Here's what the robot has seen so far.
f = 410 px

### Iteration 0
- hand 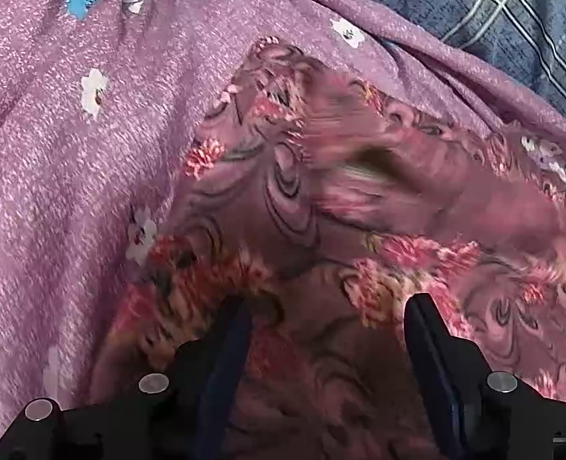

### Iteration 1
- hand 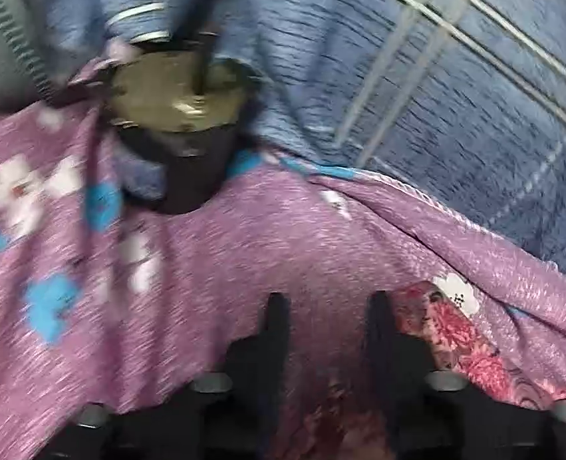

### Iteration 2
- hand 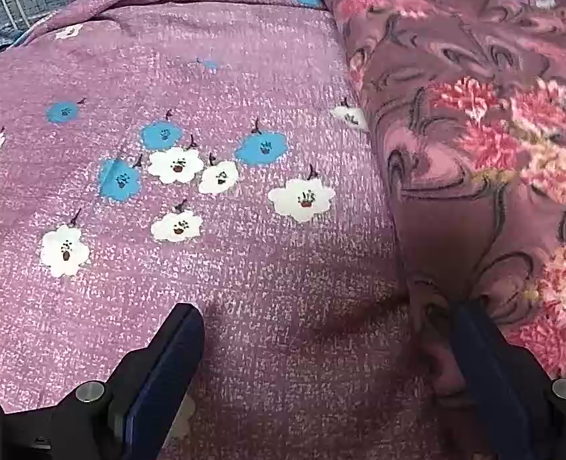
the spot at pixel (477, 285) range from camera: 12.0 cm.
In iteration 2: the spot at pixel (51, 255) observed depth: 16.5 cm.
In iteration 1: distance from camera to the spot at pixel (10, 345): 9.2 cm.
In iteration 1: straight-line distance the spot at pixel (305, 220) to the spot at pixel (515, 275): 8.8 cm.
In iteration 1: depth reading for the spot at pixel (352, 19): 13.3 cm.
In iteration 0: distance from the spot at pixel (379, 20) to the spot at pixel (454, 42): 5.3 cm.
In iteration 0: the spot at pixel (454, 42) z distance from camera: 21.4 cm.
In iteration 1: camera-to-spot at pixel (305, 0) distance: 13.3 cm.
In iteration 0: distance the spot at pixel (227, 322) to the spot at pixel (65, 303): 4.4 cm.
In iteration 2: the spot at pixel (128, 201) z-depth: 18.0 cm.
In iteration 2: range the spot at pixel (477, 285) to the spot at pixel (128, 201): 14.9 cm.
